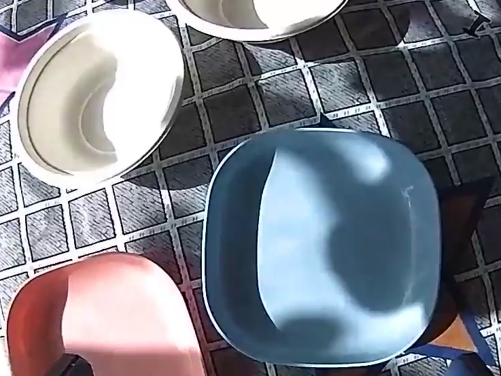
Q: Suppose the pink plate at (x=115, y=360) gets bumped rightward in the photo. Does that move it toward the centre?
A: yes
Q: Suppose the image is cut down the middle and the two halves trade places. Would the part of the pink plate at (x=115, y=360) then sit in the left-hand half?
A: no
